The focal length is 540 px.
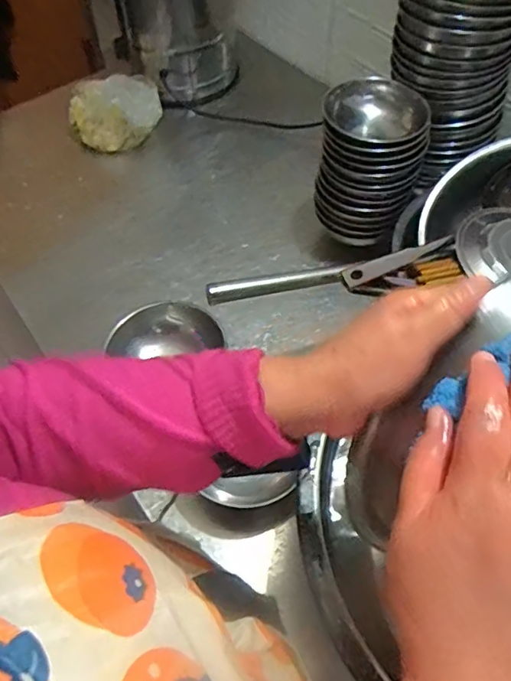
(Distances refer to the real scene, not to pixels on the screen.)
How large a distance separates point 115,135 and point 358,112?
52.6cm

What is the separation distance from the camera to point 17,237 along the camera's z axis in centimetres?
99.6

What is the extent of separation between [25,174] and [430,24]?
0.81m

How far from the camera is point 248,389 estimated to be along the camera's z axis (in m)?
0.32

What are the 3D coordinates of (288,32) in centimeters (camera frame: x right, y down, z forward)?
(7.6, -70.0, 122.2)

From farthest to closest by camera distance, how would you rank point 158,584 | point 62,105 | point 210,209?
point 62,105 → point 210,209 → point 158,584

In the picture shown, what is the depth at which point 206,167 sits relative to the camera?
1.05 m

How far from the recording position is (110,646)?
0.756 feet

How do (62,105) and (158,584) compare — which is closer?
(158,584)

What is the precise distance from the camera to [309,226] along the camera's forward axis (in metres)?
0.96

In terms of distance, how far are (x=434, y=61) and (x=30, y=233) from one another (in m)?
0.74

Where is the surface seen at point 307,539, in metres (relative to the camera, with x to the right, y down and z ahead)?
(0.049, 0.188, 0.507)

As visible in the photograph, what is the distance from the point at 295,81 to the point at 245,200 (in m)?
0.40

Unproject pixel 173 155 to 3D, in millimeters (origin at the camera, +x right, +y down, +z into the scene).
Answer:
(-166, -372, 1082)

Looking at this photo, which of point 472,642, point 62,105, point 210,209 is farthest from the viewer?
point 62,105

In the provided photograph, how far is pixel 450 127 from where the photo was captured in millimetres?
809

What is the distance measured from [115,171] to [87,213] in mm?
123

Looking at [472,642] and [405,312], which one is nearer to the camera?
[472,642]

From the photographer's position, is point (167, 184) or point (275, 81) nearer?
point (167, 184)

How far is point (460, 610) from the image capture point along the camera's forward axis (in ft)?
0.81

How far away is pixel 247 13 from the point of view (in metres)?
1.29

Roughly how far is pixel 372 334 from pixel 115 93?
35.42 inches

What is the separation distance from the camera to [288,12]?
1.18m
